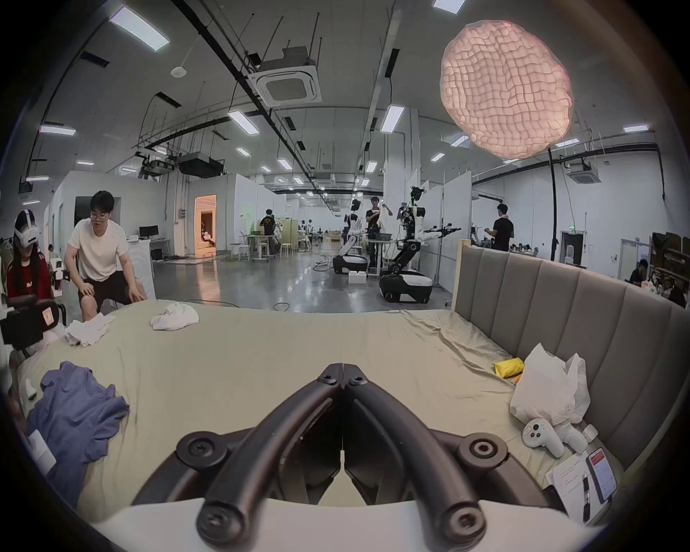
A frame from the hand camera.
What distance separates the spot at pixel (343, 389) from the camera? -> Maybe 3.4 inches.
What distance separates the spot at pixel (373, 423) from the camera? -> Maybe 2.5 inches.
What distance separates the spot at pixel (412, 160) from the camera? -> Maybe 206.1 inches.
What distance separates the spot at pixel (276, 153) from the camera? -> Maybe 241.6 inches.
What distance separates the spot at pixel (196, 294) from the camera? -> Maybe 99.0 inches.
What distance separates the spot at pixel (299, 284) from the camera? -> Maybe 130.2 inches.
